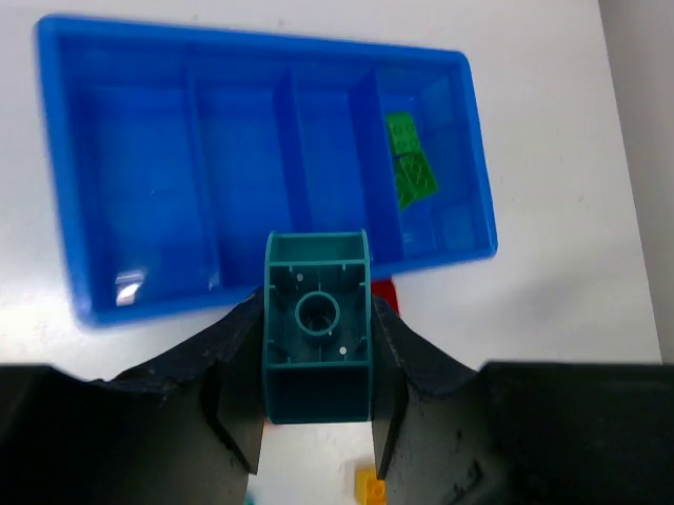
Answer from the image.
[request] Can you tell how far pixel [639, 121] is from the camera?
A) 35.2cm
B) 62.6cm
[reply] B
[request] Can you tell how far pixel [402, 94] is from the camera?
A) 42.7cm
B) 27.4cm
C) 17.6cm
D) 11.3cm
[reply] A
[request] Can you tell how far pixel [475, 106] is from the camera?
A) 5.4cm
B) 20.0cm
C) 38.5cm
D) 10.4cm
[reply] C
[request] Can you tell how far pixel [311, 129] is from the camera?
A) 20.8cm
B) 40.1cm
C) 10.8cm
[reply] B
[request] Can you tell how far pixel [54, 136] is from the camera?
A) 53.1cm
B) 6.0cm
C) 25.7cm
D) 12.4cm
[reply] C
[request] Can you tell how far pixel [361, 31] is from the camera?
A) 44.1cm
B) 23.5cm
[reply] A
